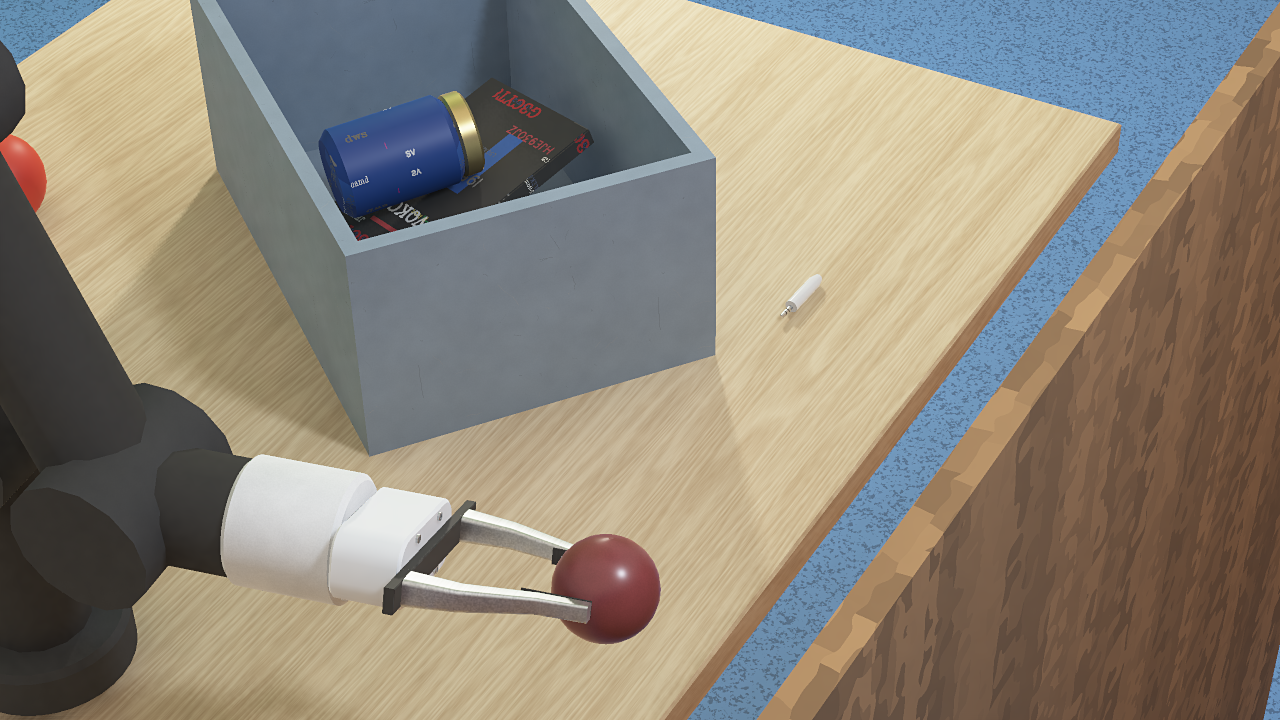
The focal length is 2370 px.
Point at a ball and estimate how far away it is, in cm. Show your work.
Pixel: (609, 587)
Edges: (589, 536), (624, 640)
Span in pixels = sqrt((624 - 589)^2 + (640 - 536)^2) = 110 px
Real span ≈ 5.6 cm
Distance = focal length * real span / span in pixels = 2370 * 5.6 / 110 = 120.7 cm
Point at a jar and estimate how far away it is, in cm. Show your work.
Pixel: (401, 153)
Edges: (387, 109), (416, 196)
Span in pixels = sqrt((416 - 387)^2 + (196 - 109)^2) = 92 px
Real span ≈ 6.4 cm
Distance = focal length * real span / span in pixels = 2370 * 6.4 / 92 = 164.9 cm
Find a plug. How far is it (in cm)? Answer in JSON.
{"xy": [802, 294], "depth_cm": 172.7}
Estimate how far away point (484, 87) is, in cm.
178.3
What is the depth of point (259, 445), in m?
1.622
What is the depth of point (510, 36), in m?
1.902
